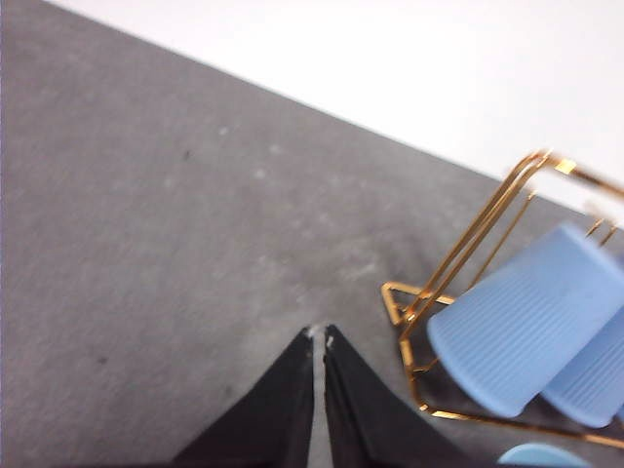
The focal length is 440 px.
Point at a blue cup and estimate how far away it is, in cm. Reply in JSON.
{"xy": [510, 333], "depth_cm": 27.2}
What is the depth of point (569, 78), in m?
0.723
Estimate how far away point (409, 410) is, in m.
0.080
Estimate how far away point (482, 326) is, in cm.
28.3
